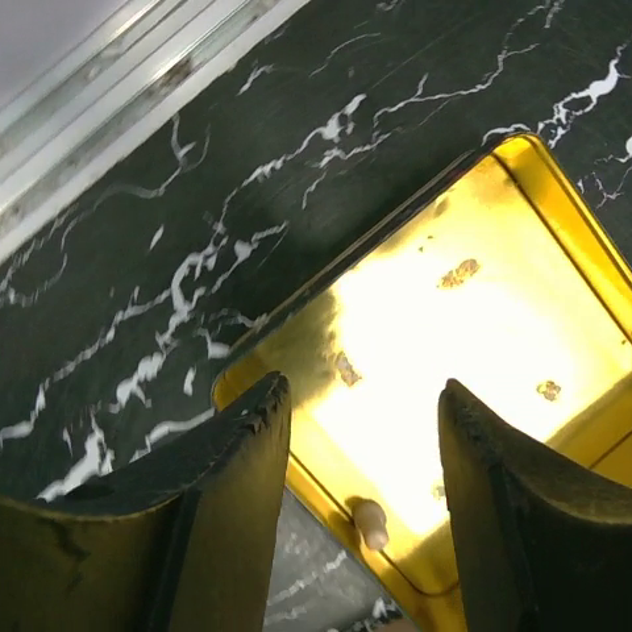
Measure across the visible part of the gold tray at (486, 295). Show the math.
Actual size ≈ 18.6 cm
Edges: (317, 516), (630, 270)
Size in the image = √((630 − 317)² + (516 − 270)²) = 398 px
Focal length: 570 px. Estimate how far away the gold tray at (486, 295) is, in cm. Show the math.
Distance = focal length × actual size / size in the image = 570 × 18.6 / 398 = 26.6 cm
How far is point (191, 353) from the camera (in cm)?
27.0
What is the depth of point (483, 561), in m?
0.087
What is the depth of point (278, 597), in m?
0.290
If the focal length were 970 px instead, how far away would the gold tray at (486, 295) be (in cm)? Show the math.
Distance = focal length × actual size / size in the image = 970 × 18.6 / 398 = 45.3 cm
